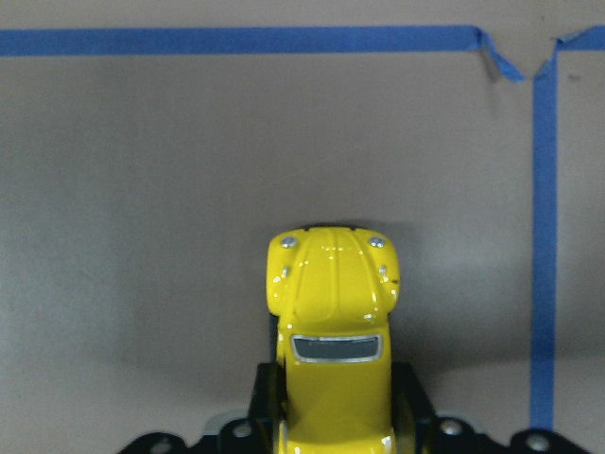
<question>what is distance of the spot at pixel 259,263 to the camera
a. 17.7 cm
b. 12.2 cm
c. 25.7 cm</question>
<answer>a.</answer>
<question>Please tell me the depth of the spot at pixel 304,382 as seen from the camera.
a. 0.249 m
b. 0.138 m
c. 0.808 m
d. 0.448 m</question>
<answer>b.</answer>
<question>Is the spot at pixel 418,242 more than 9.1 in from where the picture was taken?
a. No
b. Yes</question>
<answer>a.</answer>
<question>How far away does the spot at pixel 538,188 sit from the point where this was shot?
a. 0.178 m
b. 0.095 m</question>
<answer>a.</answer>
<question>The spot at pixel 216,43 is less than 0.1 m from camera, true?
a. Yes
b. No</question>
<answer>b.</answer>
